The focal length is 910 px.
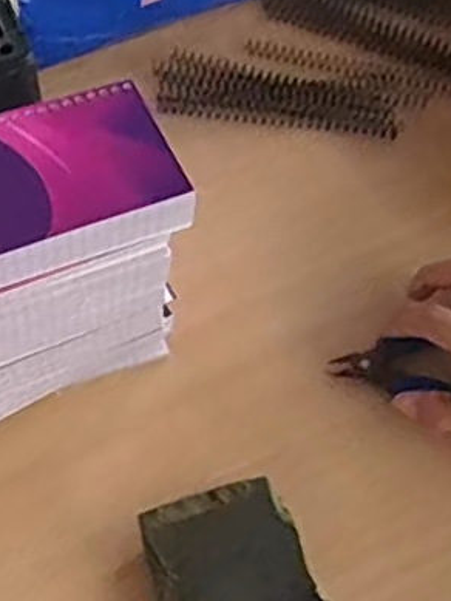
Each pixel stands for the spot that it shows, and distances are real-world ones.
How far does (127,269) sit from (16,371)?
0.080 m

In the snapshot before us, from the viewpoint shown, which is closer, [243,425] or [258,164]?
[243,425]

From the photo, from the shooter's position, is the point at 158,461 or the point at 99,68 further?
the point at 99,68

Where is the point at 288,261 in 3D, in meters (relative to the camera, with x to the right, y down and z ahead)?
(0.039, -0.025, 0.574)

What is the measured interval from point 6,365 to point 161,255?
95 mm

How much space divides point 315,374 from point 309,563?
11.3 cm

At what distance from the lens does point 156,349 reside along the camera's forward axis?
52.3cm

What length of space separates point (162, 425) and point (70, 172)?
0.151 m

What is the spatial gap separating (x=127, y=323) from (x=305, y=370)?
11.3 cm

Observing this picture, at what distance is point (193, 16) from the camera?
2.151 ft

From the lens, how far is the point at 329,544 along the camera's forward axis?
0.465m

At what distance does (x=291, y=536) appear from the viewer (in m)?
0.454

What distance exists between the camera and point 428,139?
2.003ft

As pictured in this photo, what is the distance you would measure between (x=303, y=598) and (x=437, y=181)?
28.6cm

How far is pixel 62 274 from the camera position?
1.369ft

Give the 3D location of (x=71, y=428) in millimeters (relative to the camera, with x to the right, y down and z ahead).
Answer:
(-82, 68, 489)

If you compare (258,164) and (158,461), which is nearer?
(158,461)

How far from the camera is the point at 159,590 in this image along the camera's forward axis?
44.3cm

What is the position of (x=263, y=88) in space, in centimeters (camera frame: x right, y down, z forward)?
(2.7, -15.0, 63.7)

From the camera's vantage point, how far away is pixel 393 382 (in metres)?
0.525

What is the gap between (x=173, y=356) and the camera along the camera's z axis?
0.524 meters
